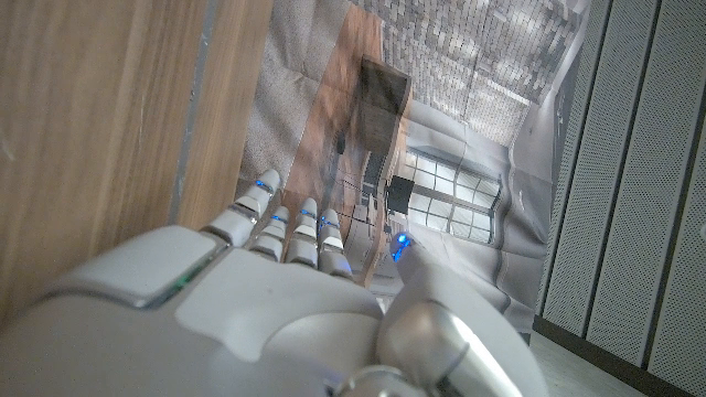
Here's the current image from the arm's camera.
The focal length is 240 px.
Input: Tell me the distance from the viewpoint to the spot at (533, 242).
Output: In camera coordinates, the spot at (533, 242) has a depth of 680 mm.
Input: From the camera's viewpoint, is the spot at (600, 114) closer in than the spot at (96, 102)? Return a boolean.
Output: false
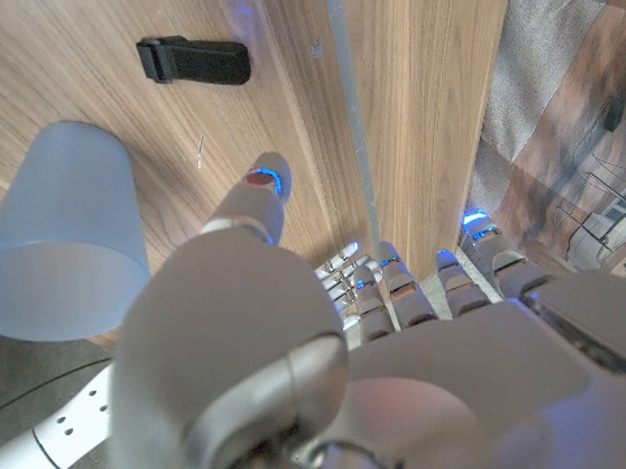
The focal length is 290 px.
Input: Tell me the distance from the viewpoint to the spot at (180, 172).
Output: In camera coordinates, the spot at (180, 172) has a depth of 363 mm.
